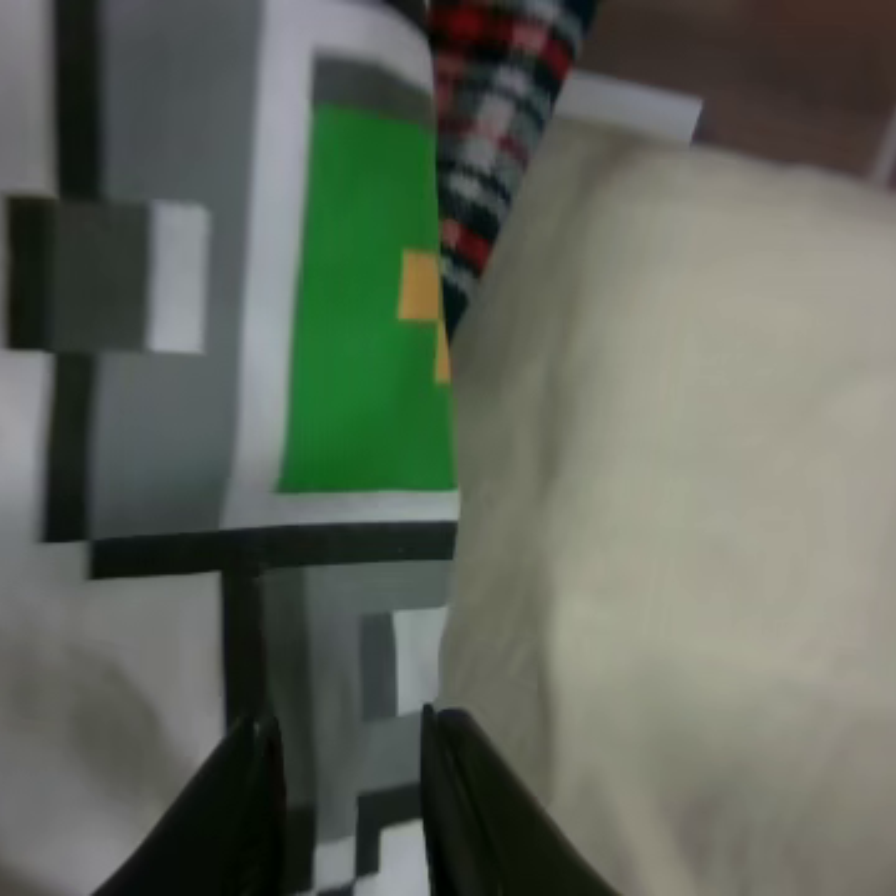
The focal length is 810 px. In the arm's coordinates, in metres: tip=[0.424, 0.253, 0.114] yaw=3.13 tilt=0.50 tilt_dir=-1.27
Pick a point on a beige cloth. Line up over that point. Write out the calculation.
Beige cloth: pixel (812, 633)
Where the gripper would land: (426, 637)
Gap right in the picture ≈ 0.071 m
Gap up in the picture ≈ 0.004 m
Picture right, in the arm's axes = (cos(yaw), sin(yaw)) = (cos(3.13), sin(3.13)) = (-1.000, 0.012)
Picture up, in the arm's axes = (-sin(yaw), cos(yaw)) = (-0.012, -1.000)
Move = gap right * picture right + gap up * picture up = 0.071 * (-1.000, 0.012) + 0.004 * (-0.012, -1.000) = (-0.071, -0.003) m
Target = tip + move = (0.424, 0.253) + (-0.071, -0.003) = (0.353, 0.250) m
Distance to move = sqrt((-0.071)^2 + (-0.003)^2) = 0.071 m
Lined up already (within 0.02 m)? 0.071 >= 0.02, so no
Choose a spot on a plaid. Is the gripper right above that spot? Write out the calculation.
Plaid: pixel (508, 41)
Where the gripper would land: (426, 637)
Gap right in the picture ≈ 0.016 m
Gap up in the picture ≈ 0.113 m
Picture right, in the arm's axes = (cos(yaw), sin(yaw)) = (cos(3.13), sin(3.13)) = (-1.000, 0.012)
Picture up, in the arm's axes = (-sin(yaw), cos(yaw)) = (-0.012, -1.000)
Move = gap right * picture right + gap up * picture up = 0.016 * (-1.000, 0.012) + 0.113 * (-0.012, -1.000) = (-0.017, -0.113) m
Target = tip + move = (0.424, 0.253) + (-0.017, -0.113) = (0.407, 0.140) m
Distance to move = sqrt((-0.017)^2 + (-0.113)^2) = 0.114 m
Lined up (within 0.02 m)? 0.114 >= 0.02, so no
